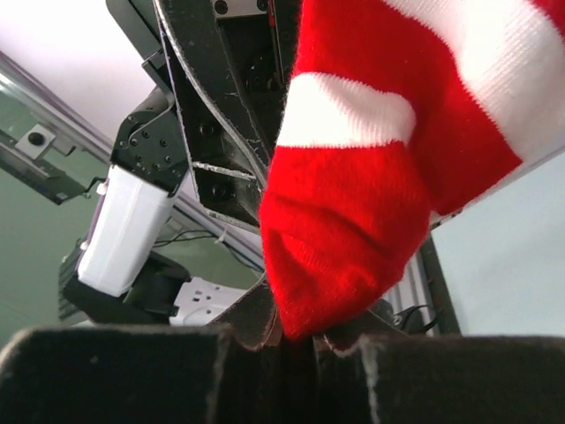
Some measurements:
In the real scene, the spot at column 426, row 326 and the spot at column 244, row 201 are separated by 44 centimetres, point to point.
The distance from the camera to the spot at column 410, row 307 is 56 centimetres.
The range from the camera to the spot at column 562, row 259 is 44 centimetres.
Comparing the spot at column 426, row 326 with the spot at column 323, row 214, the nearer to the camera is the spot at column 323, row 214.
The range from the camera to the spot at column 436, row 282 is 57 centimetres.
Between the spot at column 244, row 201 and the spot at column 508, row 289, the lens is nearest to the spot at column 244, row 201.
